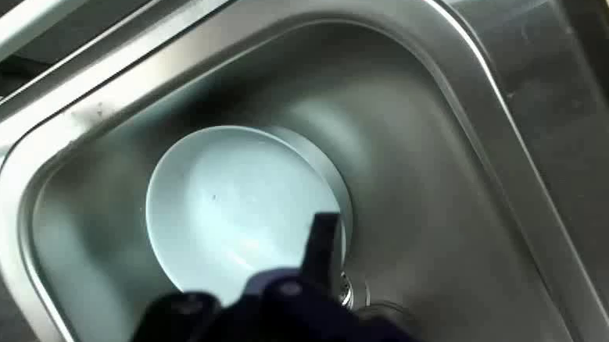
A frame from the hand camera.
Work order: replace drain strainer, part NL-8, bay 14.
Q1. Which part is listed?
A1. The part listed is NL-8.

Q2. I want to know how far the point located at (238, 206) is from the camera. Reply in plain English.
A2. Looks like 0.56 m.

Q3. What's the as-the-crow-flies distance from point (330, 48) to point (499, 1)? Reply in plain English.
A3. My estimate is 0.19 m.

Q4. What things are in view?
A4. Sink, pale dishware, dark gripper

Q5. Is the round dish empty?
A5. Yes, the round dish looks empty.

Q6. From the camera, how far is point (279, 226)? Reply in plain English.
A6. Roughly 0.55 m.

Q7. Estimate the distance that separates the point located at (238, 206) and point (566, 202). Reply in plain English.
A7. That's roughly 0.32 m.

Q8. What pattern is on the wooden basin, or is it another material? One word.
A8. Metal

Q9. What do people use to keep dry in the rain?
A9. An umbrella or raincoat

